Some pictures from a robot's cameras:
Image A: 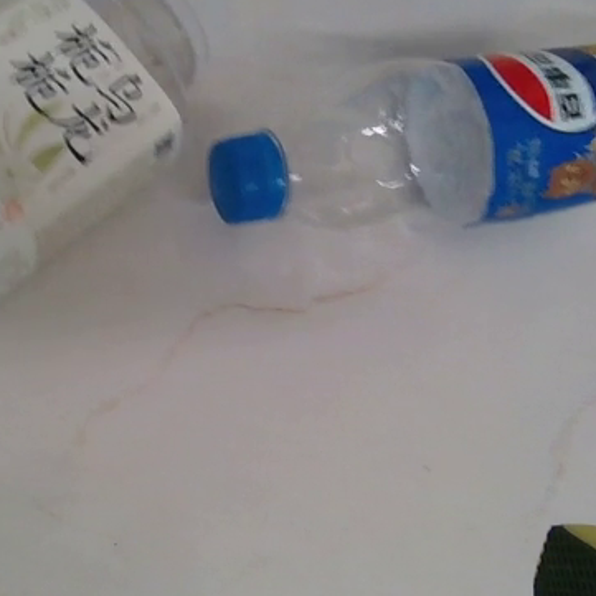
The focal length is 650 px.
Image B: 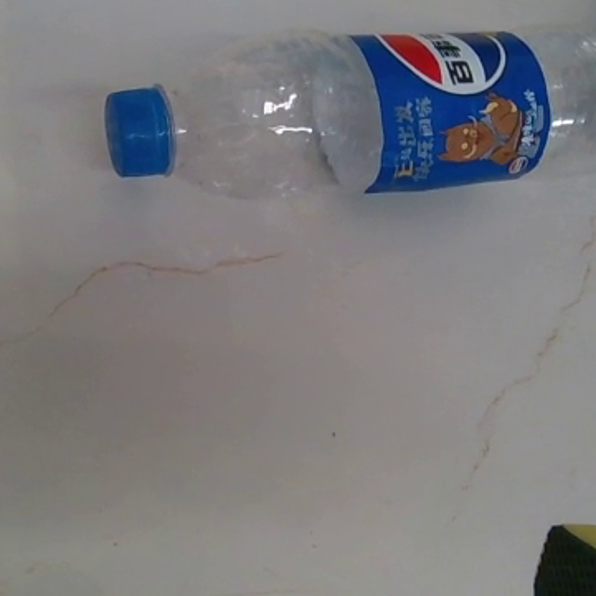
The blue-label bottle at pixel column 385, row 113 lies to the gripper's right.
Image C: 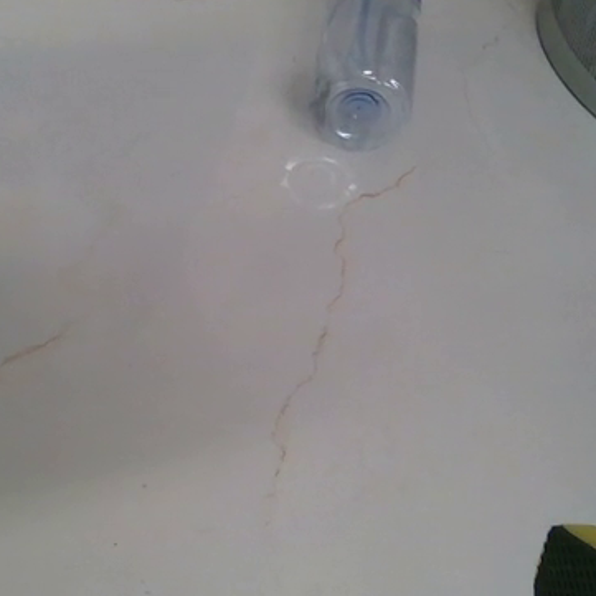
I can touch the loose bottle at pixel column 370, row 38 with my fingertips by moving three inches right, two inches up and twelve inches forward.
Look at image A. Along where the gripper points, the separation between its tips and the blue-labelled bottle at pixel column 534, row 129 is seven inches.
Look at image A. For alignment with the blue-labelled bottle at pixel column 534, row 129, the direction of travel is right.
